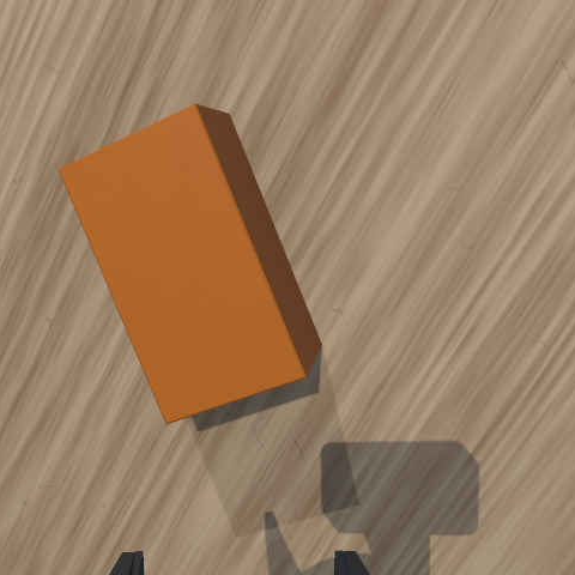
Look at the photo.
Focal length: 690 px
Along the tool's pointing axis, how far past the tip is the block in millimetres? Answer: It's 123 millimetres.
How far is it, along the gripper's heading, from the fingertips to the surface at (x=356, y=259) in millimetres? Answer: 157 millimetres forward.
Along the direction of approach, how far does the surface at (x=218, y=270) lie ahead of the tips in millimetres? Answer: Looks like 120 millimetres.
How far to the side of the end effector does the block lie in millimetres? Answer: 15 millimetres left to line up with the block.
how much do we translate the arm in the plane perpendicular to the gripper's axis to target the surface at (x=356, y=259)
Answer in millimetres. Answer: The move is 47 millimetres right and 22 millimetres up.
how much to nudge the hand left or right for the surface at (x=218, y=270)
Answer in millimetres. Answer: 7 millimetres left.
